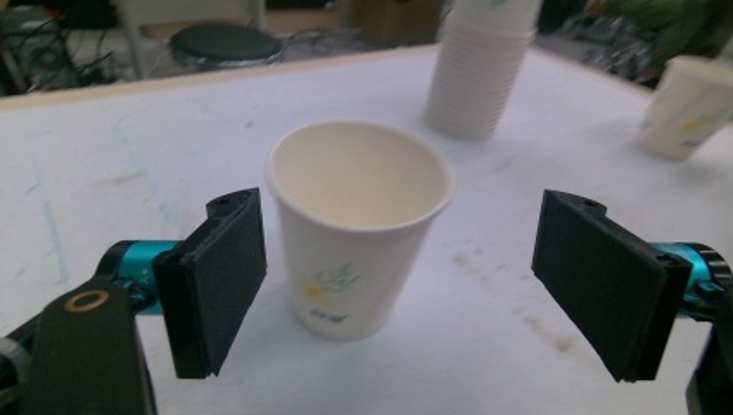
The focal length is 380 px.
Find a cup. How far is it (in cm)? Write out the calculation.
Pixel: (690, 108)
Edge pixels: (672, 158), (710, 59)
Span in pixels = sqrt((710 - 672)^2 + (158 - 59)^2) = 106 px
Real span ≈ 9.9 cm
Distance = focal length * real span / span in pixels = 380 * 9.9 / 106 = 35.5 cm
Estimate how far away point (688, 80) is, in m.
0.331
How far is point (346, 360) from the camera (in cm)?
16.8
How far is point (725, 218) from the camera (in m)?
0.303
